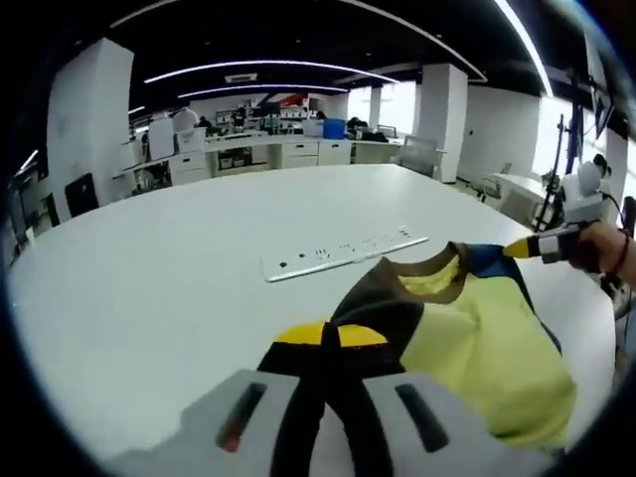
Please report the distance between the lens and point column 273, row 235. (in m) Tell me briefly. Answer: 0.36 m from the camera.
Work out how far point column 395, row 86 is from the camera's viewpoint. (in m) Tell me briefly. Answer: It's about 4.20 m away.
what's the real distance point column 497, row 169 to point column 210, row 132
(in m) Tell me briefly. Answer: Estimated: 6.43 m.
From the camera, how far is point column 210, row 132 in m? Tell me briefly. Answer: Close to 4.01 m.
What's the depth to point column 355, row 344 in m? Tell me briefly. Answer: Depth: 0.09 m.
What's the range from the camera to point column 497, row 169 in m? Tell me briefly. Answer: Point column 497, row 169 sits about 3.08 m away.
